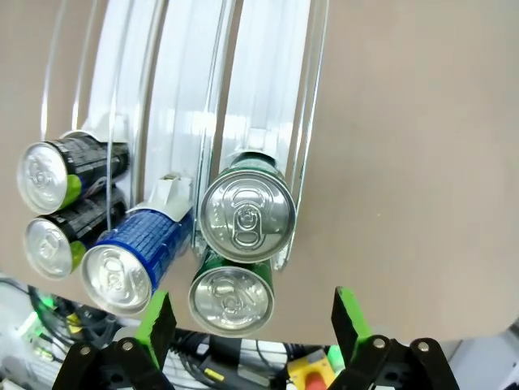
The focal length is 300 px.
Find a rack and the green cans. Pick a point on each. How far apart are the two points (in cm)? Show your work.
Rack: pixel (268, 73), depth: about 26.0 cm
Green cans: pixel (247, 212), depth: about 15.3 cm
Gap across the image: about 12.7 cm
Depth gap = 26.0 - 15.3 = 10.7 cm
Distance = sqrt(gap across the image^2 + depth gap^2) = sqrt(12.7^2 + 10.7^2) = 16.6 cm
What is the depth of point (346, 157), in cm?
28.7
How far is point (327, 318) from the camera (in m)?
0.338
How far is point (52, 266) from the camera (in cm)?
18.3
